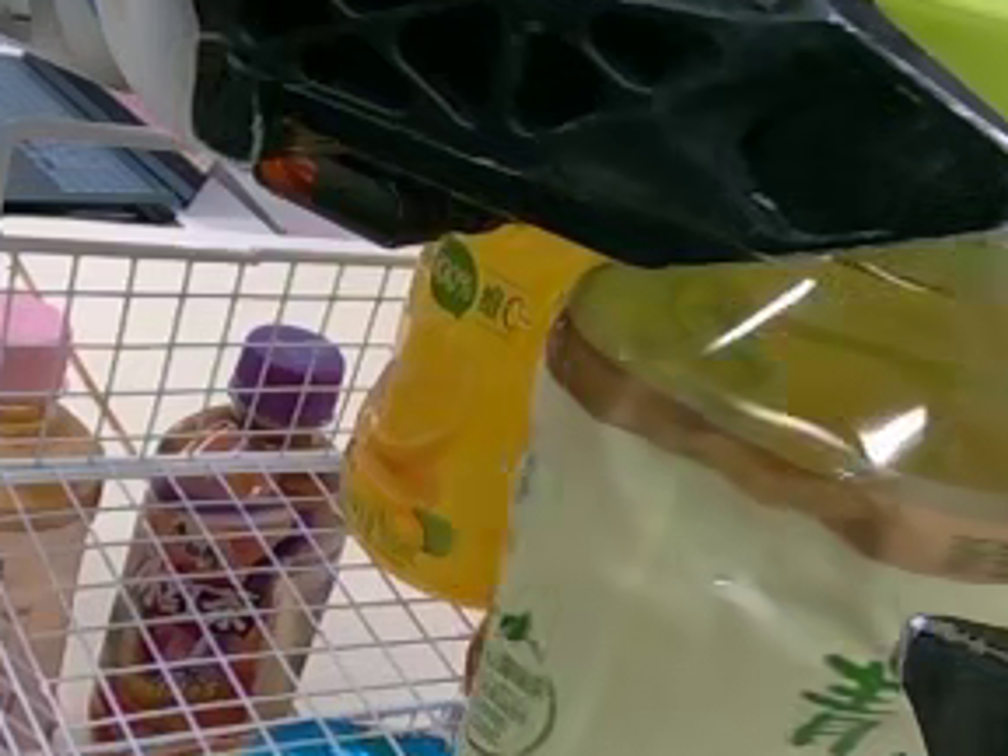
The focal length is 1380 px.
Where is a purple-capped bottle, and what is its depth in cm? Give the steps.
Pixel: (236, 554)
Opposite edges: (187, 731), (294, 328)
Span in the image = √((294 − 187)² + (731 − 328)²) = 417 px
Real span ≈ 11.6 cm
Distance = focal length × real span ÷ span in the image = 1380 × 11.6 ÷ 417 = 38.4 cm
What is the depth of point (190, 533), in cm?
38.3
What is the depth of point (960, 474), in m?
0.12
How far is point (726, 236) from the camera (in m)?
0.12
